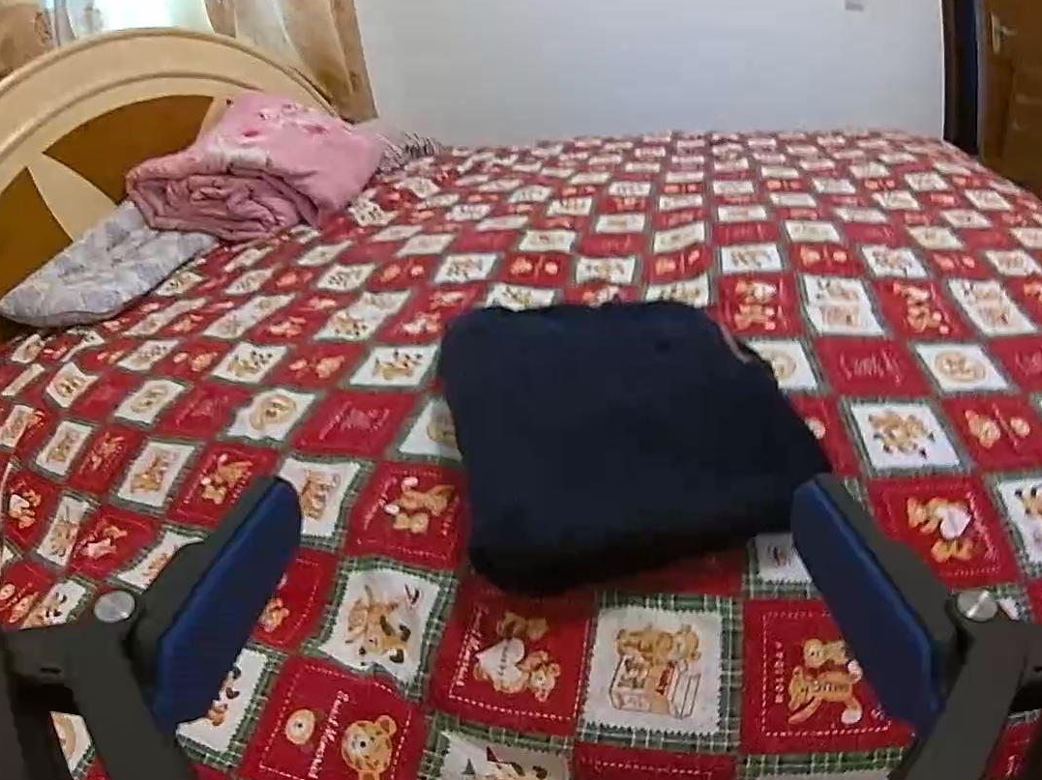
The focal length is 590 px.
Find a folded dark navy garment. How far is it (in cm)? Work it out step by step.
Pixel: (617, 439)
Edges: (461, 459), (791, 404)
Span in pixels = sqrt((791 - 461)**2 + (459 - 404)**2) = 335 px
Real span ~ 20.8 cm
Depth = focal length * real span / span in pixels = 590 * 20.8 / 335 = 36.6 cm
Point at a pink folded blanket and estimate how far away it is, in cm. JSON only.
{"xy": [259, 178], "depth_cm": 111.5}
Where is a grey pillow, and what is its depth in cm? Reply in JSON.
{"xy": [95, 270], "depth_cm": 92.7}
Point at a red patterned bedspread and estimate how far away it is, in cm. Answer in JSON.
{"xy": [898, 270], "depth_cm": 64.4}
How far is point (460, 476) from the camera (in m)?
0.426
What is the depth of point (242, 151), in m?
1.106
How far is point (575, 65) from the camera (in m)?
2.258
